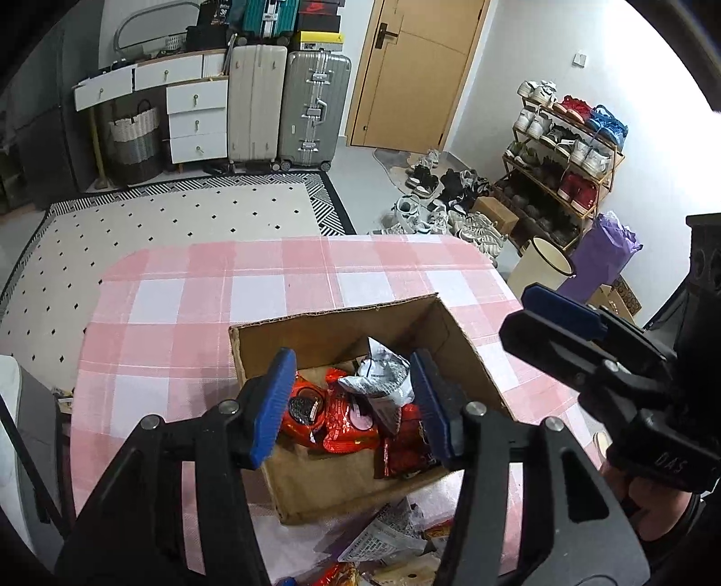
Estimate how far the spot at <560, 176> lies from the spot at <450, 213> in the physical scene.
(a) 2.9 feet
(b) 1.7 feet
-> a
Could you work out the distance between the spot at <417, 54> and the spot at <393, 331>?
(a) 8.6 feet
(b) 6.1 feet
-> a
How far from the camera would you say the spot at <570, 200> is?
(a) 0.5 feet
(b) 2.2 feet
(c) 4.3 feet
(d) 1.1 feet
-> c
How far away from the viewer does the spot at <560, 176> sit?
(a) 9.4 feet
(b) 4.6 feet
-> b
What's the z-distance of the spot at <142, 319> from the camera?
(a) 2.0 feet
(b) 3.6 feet
(c) 1.1 feet
(d) 0.6 feet
-> c
What depth does the camera see the spot at <393, 331> at?
(a) 1.1 feet
(b) 0.7 feet
-> a
Checking: how far is the spot at <257, 84> from my camera right now?
(a) 4.4 feet
(b) 2.5 feet
-> a
